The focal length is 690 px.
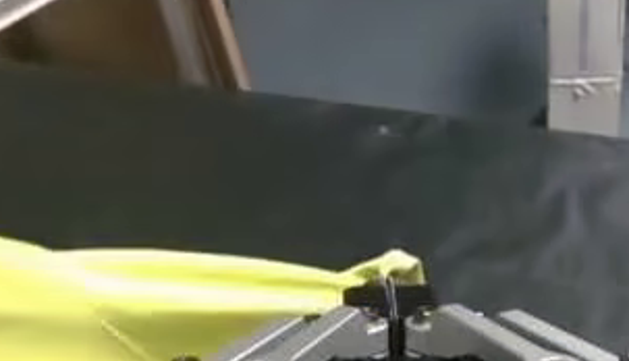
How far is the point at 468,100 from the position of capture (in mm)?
2022

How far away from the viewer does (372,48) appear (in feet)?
7.804

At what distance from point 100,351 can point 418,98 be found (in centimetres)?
186.3

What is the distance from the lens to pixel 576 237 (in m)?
0.369

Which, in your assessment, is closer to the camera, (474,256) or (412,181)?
(474,256)

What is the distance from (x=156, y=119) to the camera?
55.0cm

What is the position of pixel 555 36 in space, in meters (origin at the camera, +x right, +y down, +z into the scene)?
(0.381, -0.228, 1.047)

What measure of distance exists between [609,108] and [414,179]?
0.801m

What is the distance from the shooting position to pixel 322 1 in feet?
9.087

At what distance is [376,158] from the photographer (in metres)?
0.457

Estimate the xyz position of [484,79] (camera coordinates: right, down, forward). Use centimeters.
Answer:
(53.2, -31.5, 208.7)

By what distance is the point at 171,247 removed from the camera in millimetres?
428

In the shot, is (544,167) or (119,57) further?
(119,57)

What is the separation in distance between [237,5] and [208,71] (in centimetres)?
162.3

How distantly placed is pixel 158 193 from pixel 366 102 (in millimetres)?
1681

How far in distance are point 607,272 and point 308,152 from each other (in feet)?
0.698

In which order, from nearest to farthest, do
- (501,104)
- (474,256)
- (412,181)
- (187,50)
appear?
1. (474,256)
2. (412,181)
3. (187,50)
4. (501,104)

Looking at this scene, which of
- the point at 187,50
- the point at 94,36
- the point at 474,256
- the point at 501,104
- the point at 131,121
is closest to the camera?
the point at 474,256

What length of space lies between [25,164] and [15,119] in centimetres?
8.1

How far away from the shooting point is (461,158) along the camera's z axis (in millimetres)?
440

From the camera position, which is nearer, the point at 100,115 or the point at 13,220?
the point at 13,220

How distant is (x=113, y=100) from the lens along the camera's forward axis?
58.9cm

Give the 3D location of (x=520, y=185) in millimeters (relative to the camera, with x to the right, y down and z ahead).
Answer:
(125, 3, 409)
